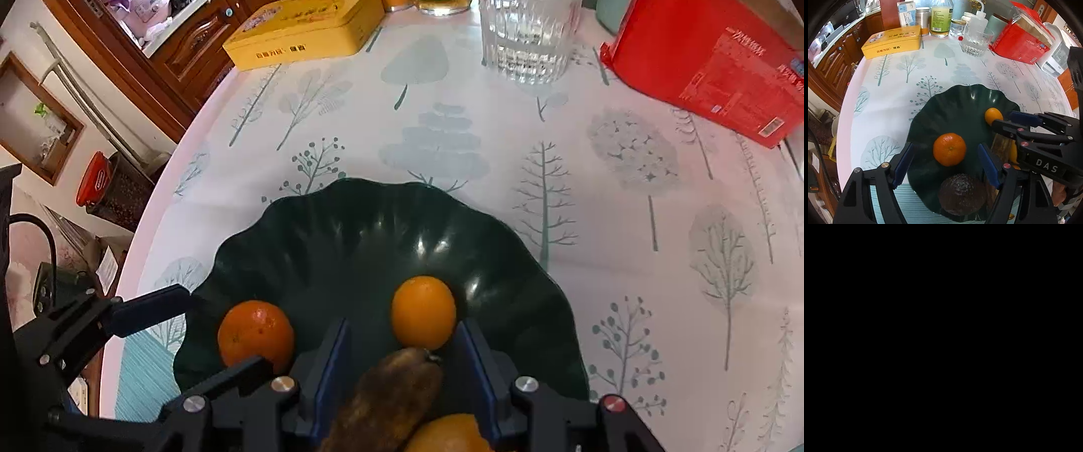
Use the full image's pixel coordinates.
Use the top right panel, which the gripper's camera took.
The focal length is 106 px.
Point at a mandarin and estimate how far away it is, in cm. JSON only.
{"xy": [949, 149], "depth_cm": 12.8}
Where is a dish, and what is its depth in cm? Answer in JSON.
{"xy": [962, 103], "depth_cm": 18.3}
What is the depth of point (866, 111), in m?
0.172
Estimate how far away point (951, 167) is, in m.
0.147
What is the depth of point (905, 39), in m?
0.211
